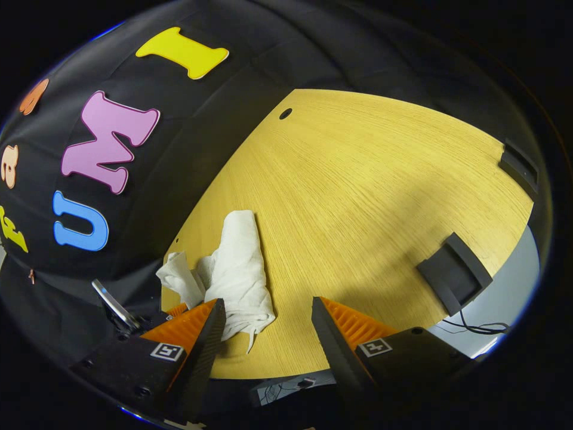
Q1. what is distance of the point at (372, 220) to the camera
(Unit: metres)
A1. ~0.225 metres

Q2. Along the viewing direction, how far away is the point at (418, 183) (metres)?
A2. ~0.199 metres

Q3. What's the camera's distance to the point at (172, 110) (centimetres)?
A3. ~43.5 centimetres

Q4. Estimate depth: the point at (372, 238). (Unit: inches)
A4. ~8.5 inches

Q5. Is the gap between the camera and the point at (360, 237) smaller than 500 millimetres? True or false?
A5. True

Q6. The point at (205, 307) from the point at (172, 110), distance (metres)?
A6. ~0.627 metres

